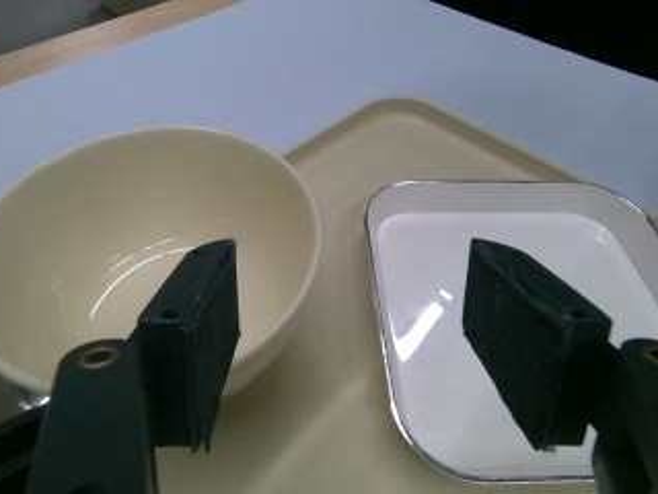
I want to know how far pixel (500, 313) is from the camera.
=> about 8.9 centimeters
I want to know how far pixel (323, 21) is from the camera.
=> about 41.8 centimeters
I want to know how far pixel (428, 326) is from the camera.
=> about 21.1 centimeters
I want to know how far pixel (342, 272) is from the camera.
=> about 22.7 centimeters
